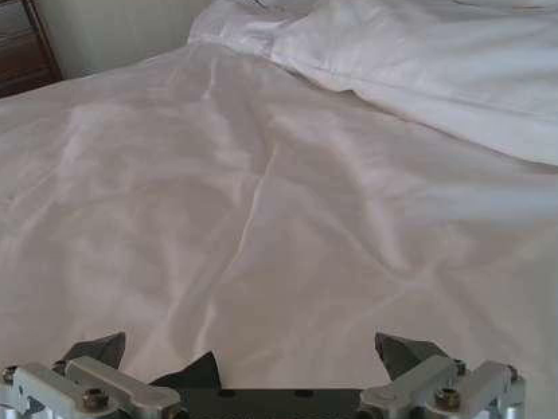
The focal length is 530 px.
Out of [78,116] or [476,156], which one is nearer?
[476,156]

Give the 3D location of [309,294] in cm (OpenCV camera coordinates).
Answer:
(2.1, 6.1, 37.6)

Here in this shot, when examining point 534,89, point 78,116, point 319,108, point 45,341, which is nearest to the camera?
point 45,341

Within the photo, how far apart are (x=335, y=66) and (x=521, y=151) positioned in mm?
333

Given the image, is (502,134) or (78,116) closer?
(502,134)

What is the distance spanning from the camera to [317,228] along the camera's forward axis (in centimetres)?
45.4

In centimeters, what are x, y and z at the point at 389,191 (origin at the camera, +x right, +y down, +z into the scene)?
(9.6, -1.6, 47.7)

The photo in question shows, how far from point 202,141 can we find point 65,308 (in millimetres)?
305

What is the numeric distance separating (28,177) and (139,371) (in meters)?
0.450

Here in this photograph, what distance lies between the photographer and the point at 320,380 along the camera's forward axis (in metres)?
0.290

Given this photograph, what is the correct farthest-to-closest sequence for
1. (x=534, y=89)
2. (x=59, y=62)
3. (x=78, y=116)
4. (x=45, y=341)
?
(x=59, y=62), (x=78, y=116), (x=534, y=89), (x=45, y=341)

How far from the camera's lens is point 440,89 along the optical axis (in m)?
0.550

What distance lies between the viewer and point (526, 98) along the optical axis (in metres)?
0.468

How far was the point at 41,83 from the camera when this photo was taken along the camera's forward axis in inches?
105.60

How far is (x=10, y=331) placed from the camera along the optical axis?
1.309 ft

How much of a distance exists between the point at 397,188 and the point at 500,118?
0.362 ft

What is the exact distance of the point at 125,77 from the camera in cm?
121.5

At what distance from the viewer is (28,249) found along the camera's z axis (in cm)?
50.0

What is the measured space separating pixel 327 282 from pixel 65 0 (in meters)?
3.188

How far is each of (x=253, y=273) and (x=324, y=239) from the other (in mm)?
68

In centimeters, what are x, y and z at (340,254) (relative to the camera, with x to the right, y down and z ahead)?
(4.7, 3.5, 41.8)

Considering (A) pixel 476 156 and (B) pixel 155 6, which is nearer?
(A) pixel 476 156

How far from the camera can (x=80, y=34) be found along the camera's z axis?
3.098 metres
